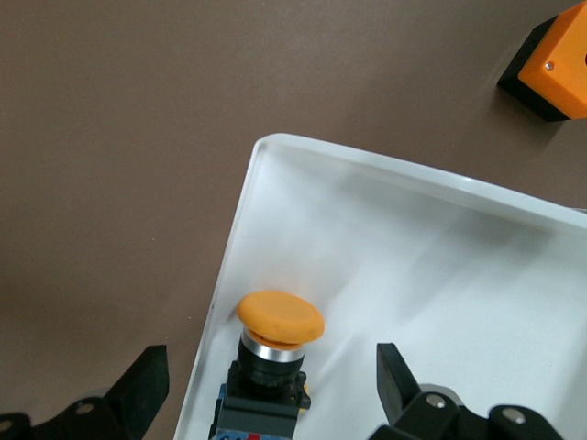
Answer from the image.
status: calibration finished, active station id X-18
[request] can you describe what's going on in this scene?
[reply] a white tray with raised edges sits on a plain brown surface, with an orange-topped push button inside it. an orange and black box is partly visible at the top right. the black gripper fingers poke in from the bottom edge.
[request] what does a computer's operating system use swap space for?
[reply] extra memory when ram fills up
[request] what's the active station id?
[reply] X-18
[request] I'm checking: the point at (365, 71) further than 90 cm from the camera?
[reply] no
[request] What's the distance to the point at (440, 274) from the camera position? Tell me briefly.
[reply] Maybe 17 cm.
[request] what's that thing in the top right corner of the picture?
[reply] an orange and black box
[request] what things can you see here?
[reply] there's a white tray, an orange push button, an orange and black box, a brown surface and two black gripper fingers.
